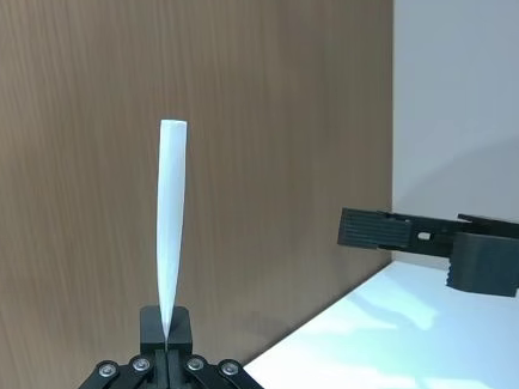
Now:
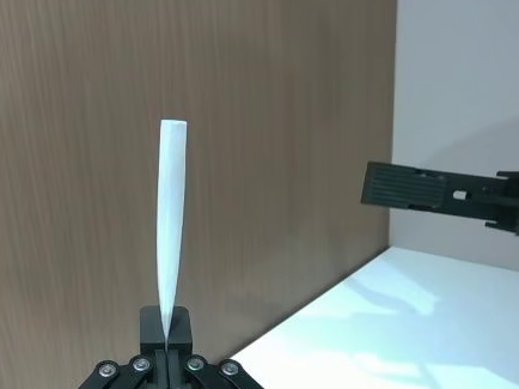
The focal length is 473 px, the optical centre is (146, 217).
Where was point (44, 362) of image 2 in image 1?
[61, 378]
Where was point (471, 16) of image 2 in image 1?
[464, 40]
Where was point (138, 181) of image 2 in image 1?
[145, 209]
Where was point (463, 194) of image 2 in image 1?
[427, 235]
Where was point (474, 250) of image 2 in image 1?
hidden
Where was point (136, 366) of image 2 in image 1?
on the gripper
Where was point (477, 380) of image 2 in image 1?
out of view
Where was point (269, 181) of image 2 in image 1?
[271, 203]
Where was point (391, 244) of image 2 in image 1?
[394, 259]
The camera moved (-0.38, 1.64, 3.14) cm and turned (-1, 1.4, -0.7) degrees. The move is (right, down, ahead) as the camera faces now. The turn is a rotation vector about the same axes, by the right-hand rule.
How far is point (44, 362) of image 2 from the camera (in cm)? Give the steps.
Match in image 1: (61, 378)
Lens distortion: small
With the camera's turn undone = (61, 378) rotated by (1, -1.4, 0.7) degrees = (48, 368)
Shift in y = 368 − 362 = 6 px, too small to triangulate
Depth ≈ 39.0 cm
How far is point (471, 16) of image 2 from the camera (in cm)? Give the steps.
Match in image 1: (464, 40)
Lens distortion: too large to triangulate
Depth ≈ 60.4 cm
